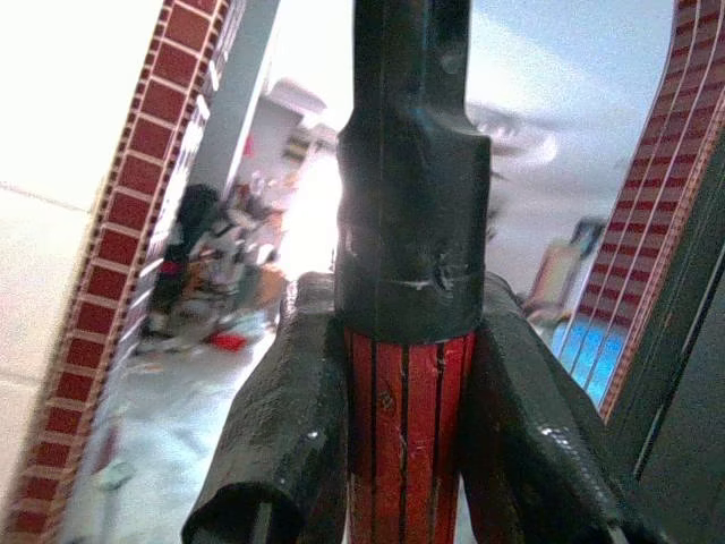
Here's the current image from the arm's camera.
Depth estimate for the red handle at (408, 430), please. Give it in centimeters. 6.9
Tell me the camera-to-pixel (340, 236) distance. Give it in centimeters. 6.7
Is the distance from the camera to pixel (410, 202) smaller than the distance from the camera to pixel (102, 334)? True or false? true
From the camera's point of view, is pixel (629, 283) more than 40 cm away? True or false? true
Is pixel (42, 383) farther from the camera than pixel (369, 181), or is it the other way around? pixel (42, 383)
